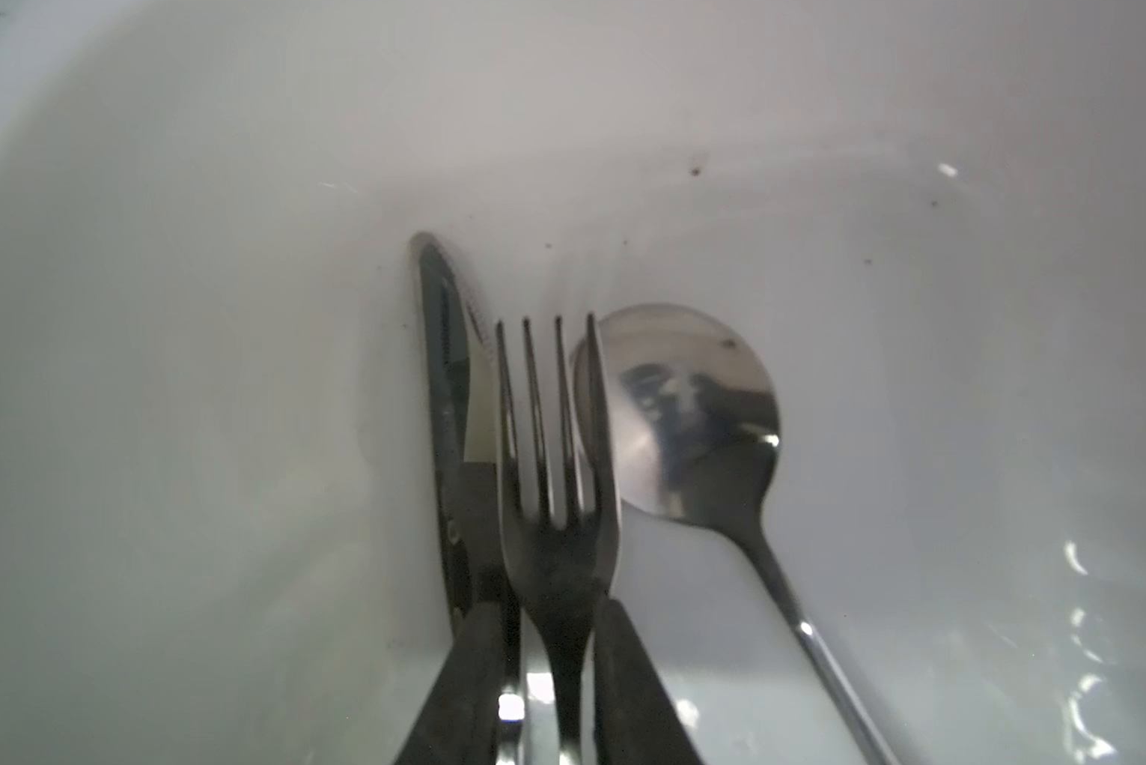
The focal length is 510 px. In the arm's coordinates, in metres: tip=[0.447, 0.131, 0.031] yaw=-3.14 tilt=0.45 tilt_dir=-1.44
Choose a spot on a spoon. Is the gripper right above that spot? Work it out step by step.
Spoon: at (679, 404)
Spot straight below the gripper: (535, 629)
Error right in the picture: about 0.028 m
Error up in the picture: about 0.039 m
Picture right, in the arm's axes = (cos(yaw), sin(yaw)) = (cos(-3.14), sin(-3.14)) = (-1.000, -0.002)
Picture up, in the arm's axes = (-sin(yaw), cos(yaw)) = (0.002, -1.000)
Move = error right * picture right + error up * picture up = 0.028 * (-1.000, -0.002) + 0.039 * (0.002, -1.000) = (-0.028, -0.039) m
Target = tip + move = (0.447, 0.131) + (-0.028, -0.039) = (0.419, 0.092) m
Distance to move = sqrt((-0.028)^2 + (-0.039)^2) = 0.048 m
Lined up (within 0.02 m)? 0.048 >= 0.02, so no
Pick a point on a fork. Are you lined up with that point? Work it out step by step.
Fork: at (562, 559)
Spot straight below the gripper: (535, 629)
Error right in the picture: about 0.005 m
Error up in the picture: about 0.014 m
Picture right, in the arm's axes = (cos(yaw), sin(yaw)) = (cos(-3.14), sin(-3.14)) = (-1.000, -0.002)
Picture up, in the arm's axes = (-sin(yaw), cos(yaw)) = (0.002, -1.000)
Move = error right * picture right + error up * picture up = 0.005 * (-1.000, -0.002) + 0.014 * (0.002, -1.000) = (-0.005, -0.014) m
Target = tip + move = (0.447, 0.131) + (-0.005, -0.014) = (0.442, 0.117) m
Distance to move = sqrt((-0.005)^2 + (-0.014)^2) = 0.015 m
Lined up (within 0.02 m)? 0.015 < 0.02, so yes
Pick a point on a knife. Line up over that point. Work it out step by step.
Knife: at (445, 372)
Spot straight below the gripper: (535, 629)
Error right in the picture: about -0.017 m
Error up in the picture: about 0.045 m
Picture right, in the arm's axes = (cos(yaw), sin(yaw)) = (cos(-3.14), sin(-3.14)) = (-1.000, -0.002)
Picture up, in the arm's axes = (-sin(yaw), cos(yaw)) = (0.002, -1.000)
Move = error right * picture right + error up * picture up = -0.017 * (-1.000, -0.002) + 0.045 * (0.002, -1.000) = (0.017, -0.045) m
Target = tip + move = (0.447, 0.131) + (0.017, -0.045) = (0.464, 0.086) m
Distance to move = sqrt(0.017^2 + (-0.045)^2) = 0.048 m
Lined up already (within 0.02 m)? 0.048 >= 0.02, so no
